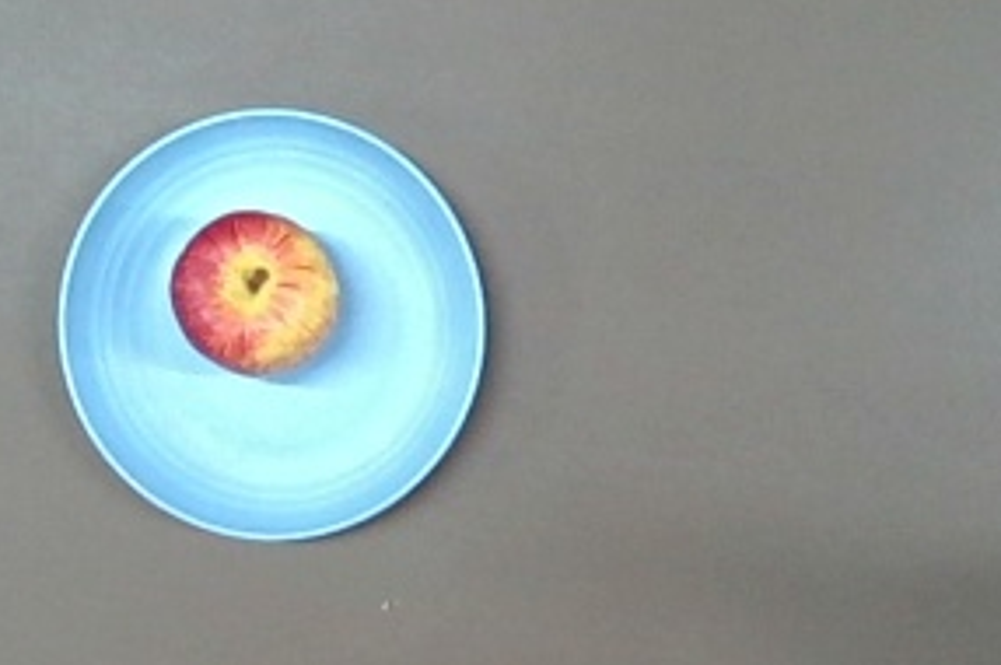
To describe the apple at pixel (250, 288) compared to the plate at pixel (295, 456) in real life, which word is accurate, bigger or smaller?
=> smaller
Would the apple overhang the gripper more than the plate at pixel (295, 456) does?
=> no
